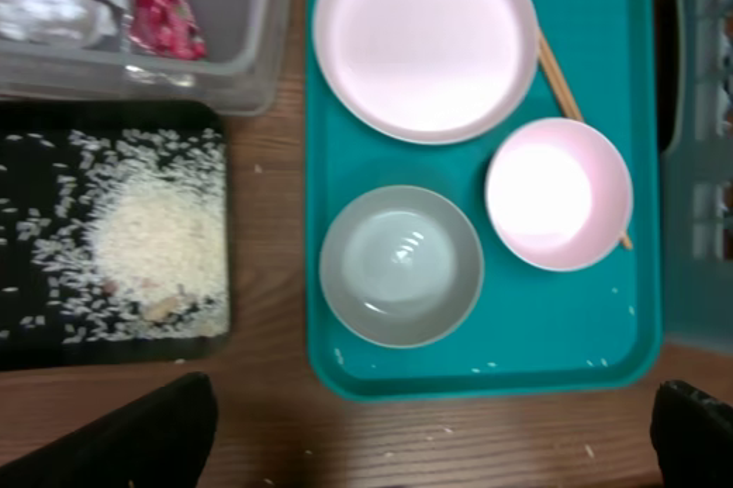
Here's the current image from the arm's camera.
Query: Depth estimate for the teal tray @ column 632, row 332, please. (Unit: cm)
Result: Roughly 41.1 centimetres
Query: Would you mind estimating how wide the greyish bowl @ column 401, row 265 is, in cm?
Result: Roughly 12.8 centimetres
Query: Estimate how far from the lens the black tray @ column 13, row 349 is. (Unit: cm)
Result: Roughly 34.2 centimetres
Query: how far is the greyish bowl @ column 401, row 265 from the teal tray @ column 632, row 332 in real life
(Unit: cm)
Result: Roughly 21.7 centimetres
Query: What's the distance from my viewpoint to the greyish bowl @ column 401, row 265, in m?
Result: Roughly 0.378 metres
